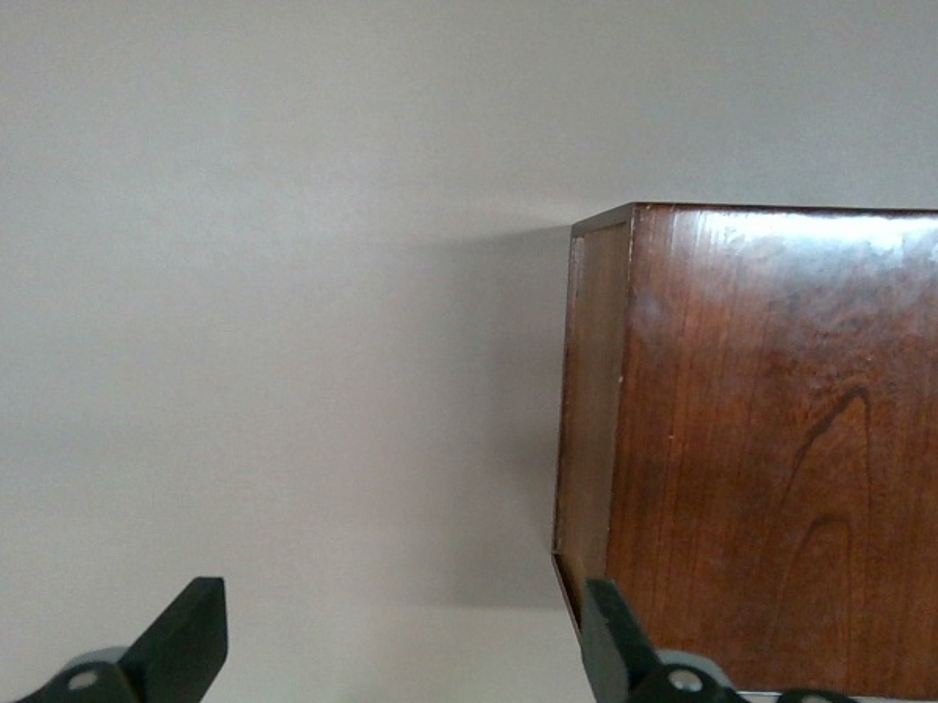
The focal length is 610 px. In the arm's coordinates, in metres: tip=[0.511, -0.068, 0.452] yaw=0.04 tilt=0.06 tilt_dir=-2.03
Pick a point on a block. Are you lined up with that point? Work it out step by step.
Block: pixel (747, 442)
Spot straight below the gripper: (446, 378)
Gap right in the picture ≈ 0.208 m
Gap up in the picture ≈ -0.016 m
Picture right, in the arm's axes = (cos(yaw), sin(yaw)) = (cos(0.04), sin(0.04)) = (0.999, 0.040)
Picture up, in the arm's axes = (-sin(yaw), cos(yaw)) = (-0.040, 0.999)
Move = gap right × picture right + gap up × picture up = 0.208 × (0.999, 0.040) + (-0.016) × (-0.040, 0.999) = (0.208, -0.008) m
Target = tip + move = (0.511, -0.068) + (0.208, -0.008) = (0.719, -0.076) m
Distance to move = √(0.208² + (-0.008)²) = 0.208 m
Lined up (within 0.02 m)? 0.208 ≥ 0.02, so no
